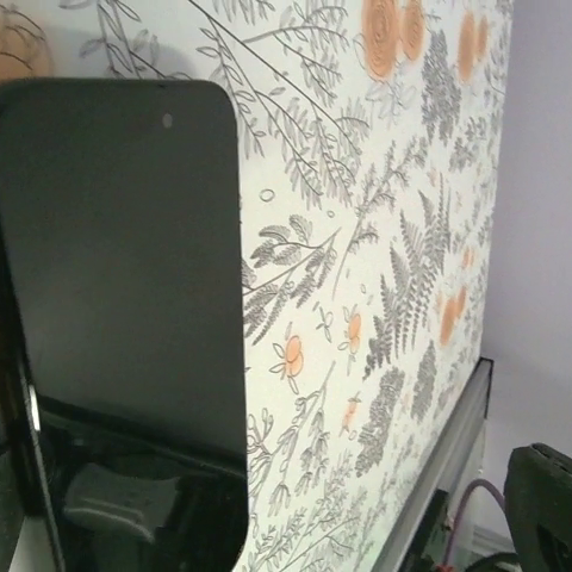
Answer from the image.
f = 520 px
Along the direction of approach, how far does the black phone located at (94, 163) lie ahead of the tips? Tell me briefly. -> The black phone located at (94, 163): 1.8cm.
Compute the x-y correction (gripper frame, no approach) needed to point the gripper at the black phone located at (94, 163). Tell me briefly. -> Roughly 3.0cm left and 5.3cm up.
